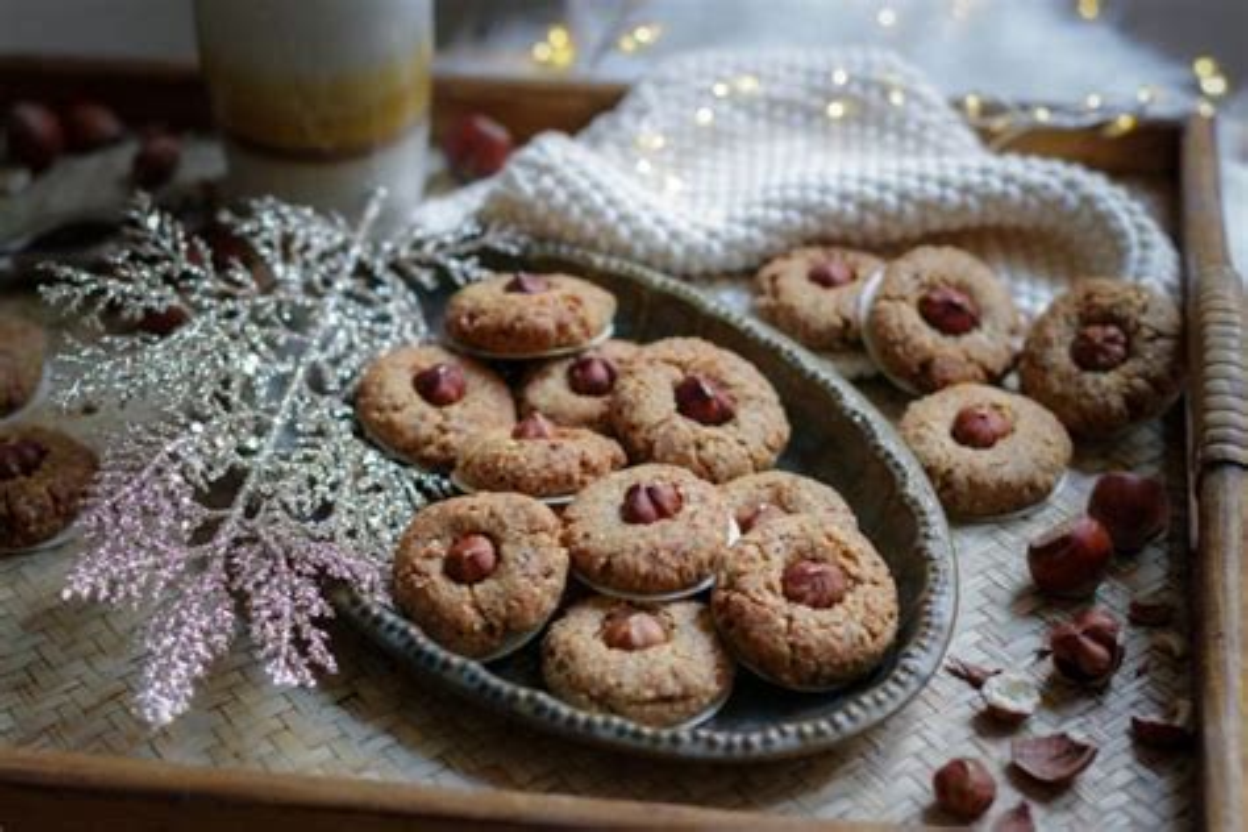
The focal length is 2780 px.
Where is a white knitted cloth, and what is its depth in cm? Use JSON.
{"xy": [801, 172], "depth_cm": 89.7}
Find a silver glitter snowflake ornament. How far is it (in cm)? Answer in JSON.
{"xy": [246, 433], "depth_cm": 75.3}
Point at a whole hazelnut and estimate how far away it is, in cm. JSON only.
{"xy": [1070, 559], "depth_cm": 73.5}
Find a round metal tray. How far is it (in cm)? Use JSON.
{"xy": [812, 451], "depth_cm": 77.8}
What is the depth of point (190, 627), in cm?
69.0
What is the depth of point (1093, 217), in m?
0.859
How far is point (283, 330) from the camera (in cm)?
79.2
